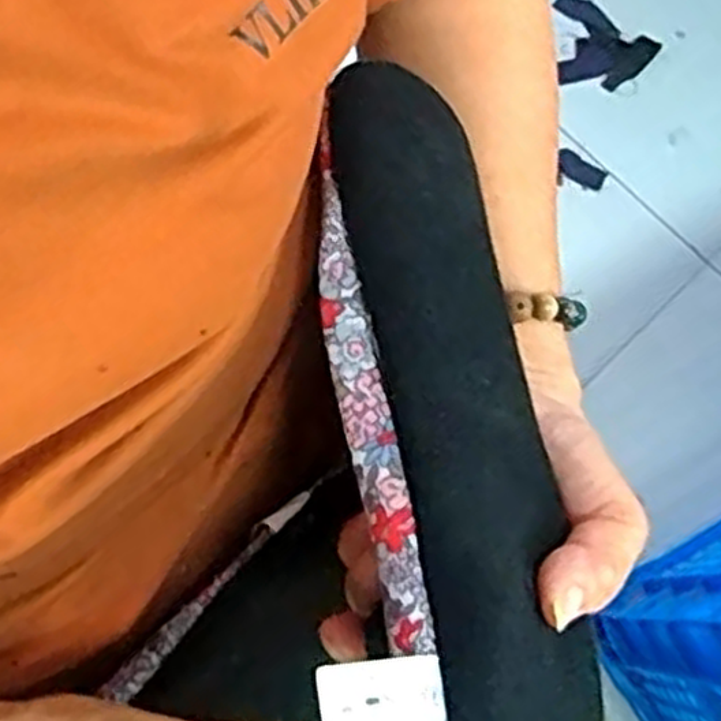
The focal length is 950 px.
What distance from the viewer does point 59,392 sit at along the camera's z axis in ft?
0.723

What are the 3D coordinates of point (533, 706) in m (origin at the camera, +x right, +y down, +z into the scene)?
(0.044, 0.090, 0.260)

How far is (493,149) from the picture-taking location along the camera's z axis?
35.4 cm

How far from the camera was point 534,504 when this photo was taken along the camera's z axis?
1.015 ft

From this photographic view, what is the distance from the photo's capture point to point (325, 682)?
23.8cm

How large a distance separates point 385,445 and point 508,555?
49mm

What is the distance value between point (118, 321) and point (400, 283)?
0.349 ft

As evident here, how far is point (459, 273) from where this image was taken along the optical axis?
0.317 m

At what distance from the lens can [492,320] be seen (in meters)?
0.327

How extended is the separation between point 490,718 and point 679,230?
789 mm

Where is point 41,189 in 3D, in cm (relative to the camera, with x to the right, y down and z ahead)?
(-6.9, -3.7, 19.8)

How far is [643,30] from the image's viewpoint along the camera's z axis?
100.1 centimetres

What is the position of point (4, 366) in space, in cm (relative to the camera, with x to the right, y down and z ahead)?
(-8.1, 0.1, 21.0)

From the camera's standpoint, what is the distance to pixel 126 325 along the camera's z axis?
0.220m

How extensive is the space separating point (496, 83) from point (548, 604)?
0.187 m

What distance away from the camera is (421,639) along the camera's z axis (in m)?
0.250

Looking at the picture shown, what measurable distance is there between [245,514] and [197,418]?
70mm

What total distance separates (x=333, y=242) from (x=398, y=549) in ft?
0.317
